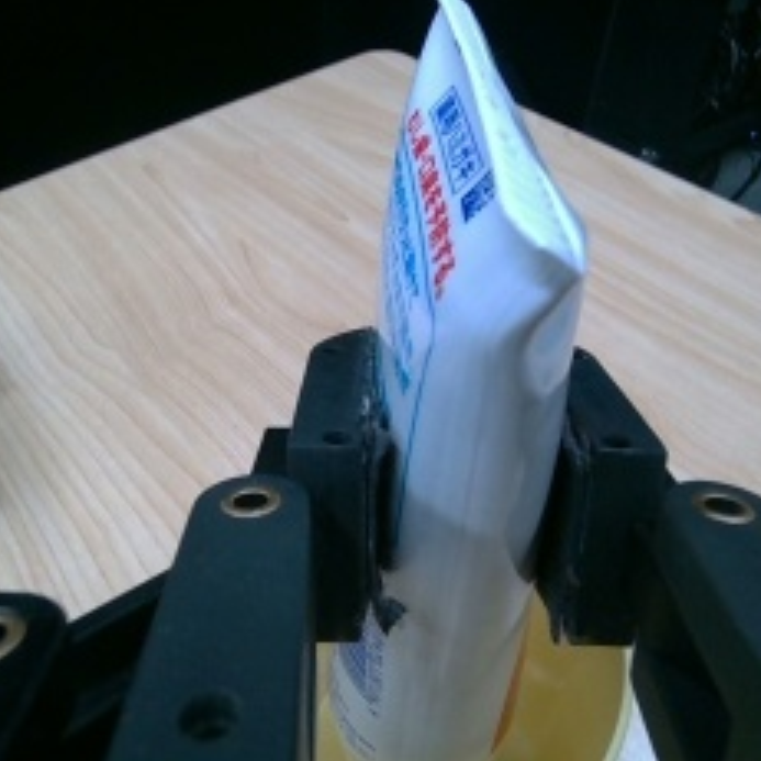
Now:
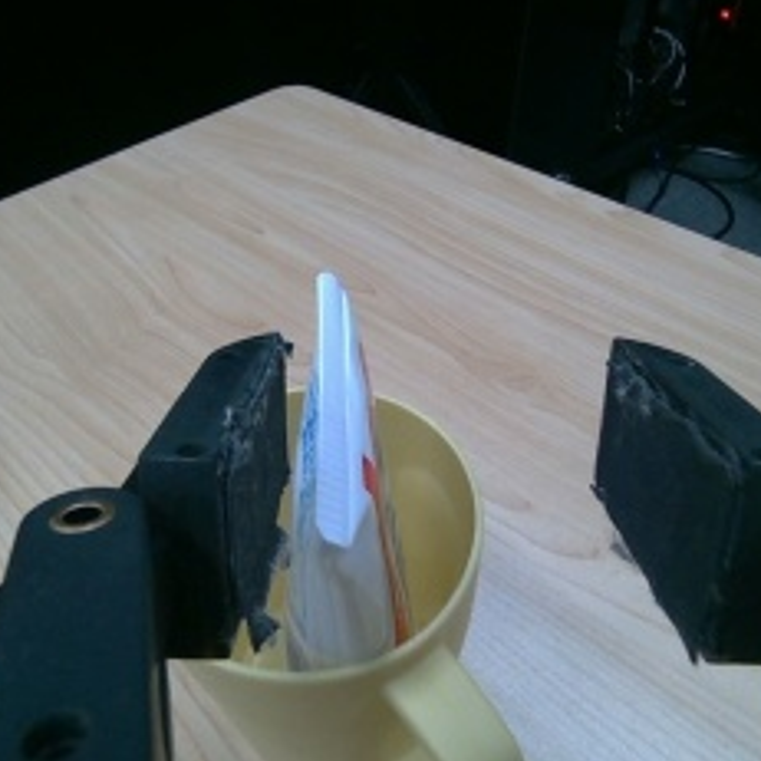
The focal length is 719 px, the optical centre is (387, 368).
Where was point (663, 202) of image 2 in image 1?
[756, 187]
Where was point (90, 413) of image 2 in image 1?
[154, 417]
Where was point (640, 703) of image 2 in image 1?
out of view
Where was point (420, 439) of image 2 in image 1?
hidden
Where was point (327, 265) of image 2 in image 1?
hidden
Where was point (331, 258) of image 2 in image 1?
hidden
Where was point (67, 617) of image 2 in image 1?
on the gripper
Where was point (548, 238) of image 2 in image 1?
[665, 247]
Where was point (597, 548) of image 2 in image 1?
hidden
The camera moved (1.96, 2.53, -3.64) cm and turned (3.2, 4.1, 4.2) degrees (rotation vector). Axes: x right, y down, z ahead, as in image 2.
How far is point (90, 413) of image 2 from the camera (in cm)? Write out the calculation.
Same point in image 1: (154, 417)
Lens distortion: small
With the camera's turn undone = (154, 417) rotated by (-3.2, -4.1, -4.2) degrees = (100, 479)
Disparity in y = 479 - 413 = 66 px
Pixels from centre = 479 - 368 = 111 px
Depth = (focal length * move down - pixels from centre * move ahead) / disparity = (719 * 2.53 - 111 * (-3.64)) / 66 = (1819.07 - (-404.04)) / 66 = 2223.11 / 66 = 33.7 cm
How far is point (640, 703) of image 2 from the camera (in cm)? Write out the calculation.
Same point in image 1: out of view, so can't triangulate
Depth by eye ≈ 23.6 cm
